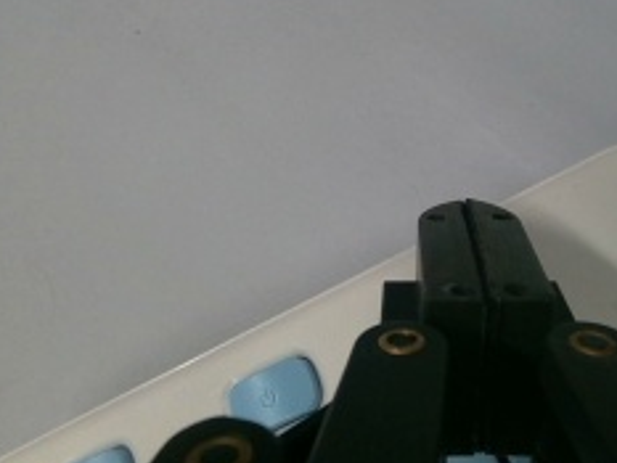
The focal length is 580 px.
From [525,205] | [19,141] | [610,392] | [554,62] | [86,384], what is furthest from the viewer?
[19,141]

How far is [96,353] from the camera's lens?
170 mm

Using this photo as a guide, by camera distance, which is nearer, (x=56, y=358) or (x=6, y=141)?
(x=56, y=358)

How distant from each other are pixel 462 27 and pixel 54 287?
0.140 meters

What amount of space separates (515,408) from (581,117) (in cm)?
8.9

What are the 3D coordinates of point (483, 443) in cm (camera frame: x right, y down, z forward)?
(2.4, 2.9, 7.7)

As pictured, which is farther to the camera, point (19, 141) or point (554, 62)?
point (19, 141)

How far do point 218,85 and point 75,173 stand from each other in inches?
2.08

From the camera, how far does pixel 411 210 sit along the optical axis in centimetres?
14.5

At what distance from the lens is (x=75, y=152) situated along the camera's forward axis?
7.70 inches

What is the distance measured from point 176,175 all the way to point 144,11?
66 millimetres

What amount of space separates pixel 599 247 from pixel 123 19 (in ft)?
0.574

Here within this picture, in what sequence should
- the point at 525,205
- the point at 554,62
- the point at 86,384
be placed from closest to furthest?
the point at 525,205
the point at 554,62
the point at 86,384

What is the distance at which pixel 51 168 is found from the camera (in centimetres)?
19.7

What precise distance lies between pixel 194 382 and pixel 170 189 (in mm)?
70

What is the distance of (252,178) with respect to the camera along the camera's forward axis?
16.7 cm

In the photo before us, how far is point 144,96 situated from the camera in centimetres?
19.2

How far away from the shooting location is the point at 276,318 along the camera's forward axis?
12.2 centimetres

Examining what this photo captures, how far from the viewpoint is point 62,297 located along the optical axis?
0.591ft

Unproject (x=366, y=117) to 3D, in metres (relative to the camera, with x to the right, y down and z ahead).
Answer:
(0.016, -0.032, 0.158)

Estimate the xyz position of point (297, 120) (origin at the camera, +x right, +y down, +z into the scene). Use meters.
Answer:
(-0.002, -0.032, 0.166)

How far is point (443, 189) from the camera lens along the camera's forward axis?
143 millimetres

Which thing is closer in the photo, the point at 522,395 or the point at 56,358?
the point at 522,395
